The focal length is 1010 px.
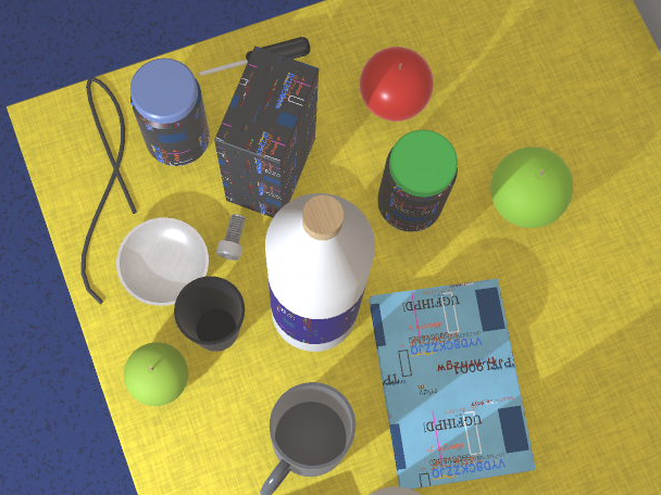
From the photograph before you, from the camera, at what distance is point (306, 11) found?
3.678ft

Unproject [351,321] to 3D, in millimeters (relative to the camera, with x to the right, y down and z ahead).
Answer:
(20, 71, 953)

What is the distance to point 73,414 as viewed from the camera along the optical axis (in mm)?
1594

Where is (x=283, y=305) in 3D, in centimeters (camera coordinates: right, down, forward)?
(-4.1, 5.0, 86.8)

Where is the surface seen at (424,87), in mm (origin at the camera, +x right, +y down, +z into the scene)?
(97, -165, 1035)

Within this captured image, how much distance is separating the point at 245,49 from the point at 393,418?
0.43m

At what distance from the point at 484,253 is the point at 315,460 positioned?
27.7 centimetres

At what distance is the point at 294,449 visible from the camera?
3.222ft

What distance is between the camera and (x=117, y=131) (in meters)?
1.07

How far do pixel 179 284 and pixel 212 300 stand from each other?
0.161ft

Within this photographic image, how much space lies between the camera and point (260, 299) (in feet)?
3.37

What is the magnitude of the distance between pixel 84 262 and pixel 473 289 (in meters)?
0.40

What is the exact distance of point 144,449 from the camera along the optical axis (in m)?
0.98

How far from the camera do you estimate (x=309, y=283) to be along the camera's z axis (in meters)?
0.78

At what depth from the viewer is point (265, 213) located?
3.431ft

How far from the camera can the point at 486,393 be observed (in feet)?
3.26

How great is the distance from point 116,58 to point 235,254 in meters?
0.87
